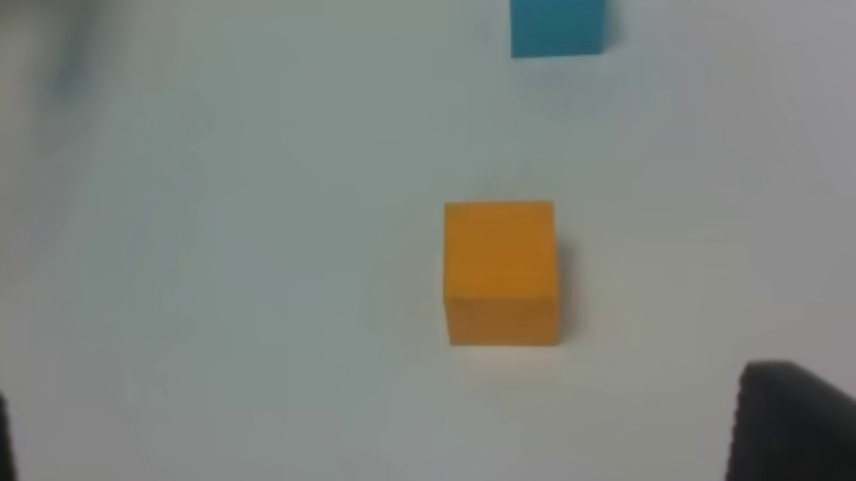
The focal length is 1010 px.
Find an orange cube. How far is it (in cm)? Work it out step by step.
Pixel: (500, 252)
Edges: (502, 203), (502, 344)
Span in the image = 344 - 203 = 141 px
Physical span ≈ 5.2 cm
Depth = focal length × physical span / span in the image = 1010 × 5.2 / 141 = 37.2 cm
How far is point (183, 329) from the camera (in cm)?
39.5
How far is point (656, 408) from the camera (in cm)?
35.5
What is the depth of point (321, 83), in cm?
46.6
